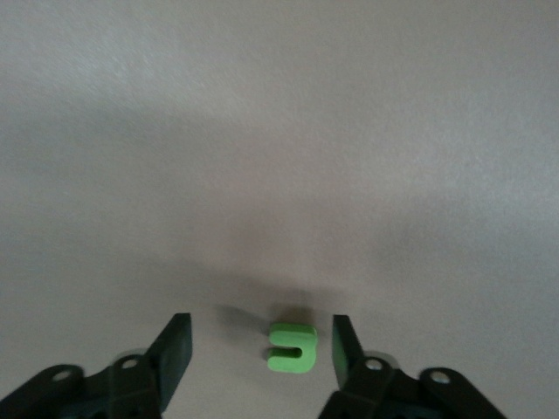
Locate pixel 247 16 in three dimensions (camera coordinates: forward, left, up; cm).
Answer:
(14.7, 1.5, 8.7)

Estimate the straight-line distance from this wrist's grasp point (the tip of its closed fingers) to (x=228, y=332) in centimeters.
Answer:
2.1

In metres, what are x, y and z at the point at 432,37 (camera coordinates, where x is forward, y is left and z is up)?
(0.145, -0.065, 0.076)

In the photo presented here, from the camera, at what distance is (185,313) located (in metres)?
0.160

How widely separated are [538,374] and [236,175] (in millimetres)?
183

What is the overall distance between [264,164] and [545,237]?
13.7 cm

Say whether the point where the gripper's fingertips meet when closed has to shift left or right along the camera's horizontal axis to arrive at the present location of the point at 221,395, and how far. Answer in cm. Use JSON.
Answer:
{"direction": "left", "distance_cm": 2.3}

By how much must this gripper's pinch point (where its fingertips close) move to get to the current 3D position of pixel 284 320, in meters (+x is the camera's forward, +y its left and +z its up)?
(0.009, -0.011, 0.007)

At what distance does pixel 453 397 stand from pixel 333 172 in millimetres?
99

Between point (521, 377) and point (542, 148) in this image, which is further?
point (521, 377)

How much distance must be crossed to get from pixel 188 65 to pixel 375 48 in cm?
8.4

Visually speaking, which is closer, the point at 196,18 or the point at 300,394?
the point at 196,18

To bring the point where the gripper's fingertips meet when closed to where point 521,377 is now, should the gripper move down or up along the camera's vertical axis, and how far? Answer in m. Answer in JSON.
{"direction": "down", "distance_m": 0.022}

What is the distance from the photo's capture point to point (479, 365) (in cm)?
17.2

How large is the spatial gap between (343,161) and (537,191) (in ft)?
0.298

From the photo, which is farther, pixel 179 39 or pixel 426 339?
pixel 426 339

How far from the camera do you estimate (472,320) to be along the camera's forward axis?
168 mm

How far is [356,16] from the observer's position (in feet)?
0.477

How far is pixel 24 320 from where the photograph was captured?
0.179 m

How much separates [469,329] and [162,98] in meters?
0.187

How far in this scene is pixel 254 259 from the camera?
16.8 cm

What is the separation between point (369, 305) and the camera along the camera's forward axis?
170 mm

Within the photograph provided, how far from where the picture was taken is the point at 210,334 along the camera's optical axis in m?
0.176

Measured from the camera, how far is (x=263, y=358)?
0.581ft

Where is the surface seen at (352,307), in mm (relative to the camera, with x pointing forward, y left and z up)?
(170, -35, -48)
